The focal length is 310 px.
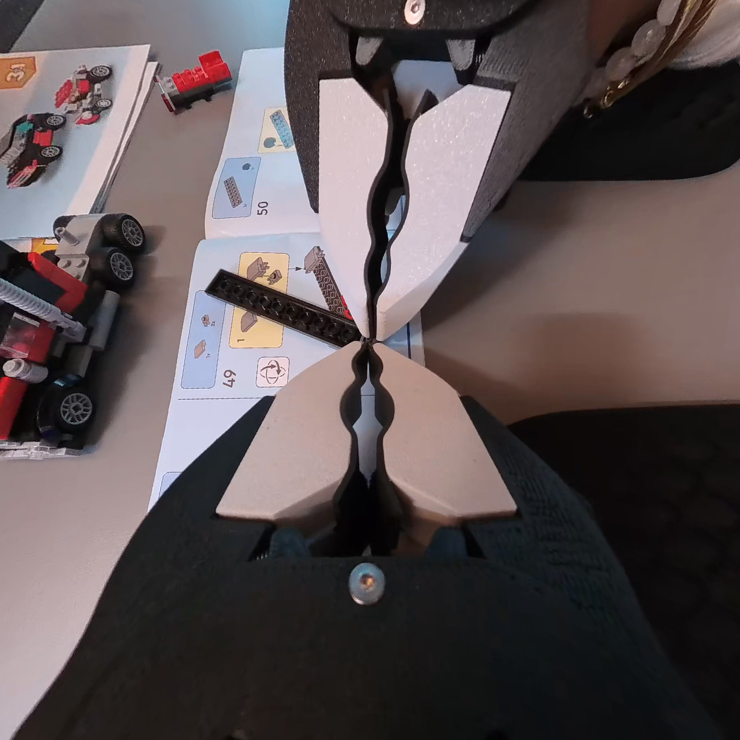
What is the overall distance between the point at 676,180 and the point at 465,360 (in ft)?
0.590

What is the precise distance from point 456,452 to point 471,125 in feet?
0.316

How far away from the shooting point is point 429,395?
0.314ft

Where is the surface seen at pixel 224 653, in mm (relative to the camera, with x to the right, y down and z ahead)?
(-20, 39, 42)

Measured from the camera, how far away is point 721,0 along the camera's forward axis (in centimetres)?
13.3

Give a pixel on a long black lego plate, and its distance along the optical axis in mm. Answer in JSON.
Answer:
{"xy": [280, 306], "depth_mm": 165}

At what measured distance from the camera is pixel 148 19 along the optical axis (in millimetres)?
279

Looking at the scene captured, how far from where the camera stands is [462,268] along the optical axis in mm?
175

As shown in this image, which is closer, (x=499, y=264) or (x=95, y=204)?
(x=499, y=264)

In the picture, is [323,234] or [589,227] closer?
[323,234]

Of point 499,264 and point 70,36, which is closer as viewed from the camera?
point 499,264

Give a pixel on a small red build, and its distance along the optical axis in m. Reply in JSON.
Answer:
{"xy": [196, 82], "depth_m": 0.228}

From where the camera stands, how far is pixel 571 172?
7.41 inches

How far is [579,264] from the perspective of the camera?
0.172 meters

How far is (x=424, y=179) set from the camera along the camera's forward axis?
104 mm

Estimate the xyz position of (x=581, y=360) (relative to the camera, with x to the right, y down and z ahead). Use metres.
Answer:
(0.104, -0.005, 0.153)

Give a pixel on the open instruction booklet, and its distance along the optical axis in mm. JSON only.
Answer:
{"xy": [256, 224], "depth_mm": 191}

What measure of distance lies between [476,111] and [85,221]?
20.5 cm

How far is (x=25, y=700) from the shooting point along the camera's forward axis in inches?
4.60

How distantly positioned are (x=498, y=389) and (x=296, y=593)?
128mm
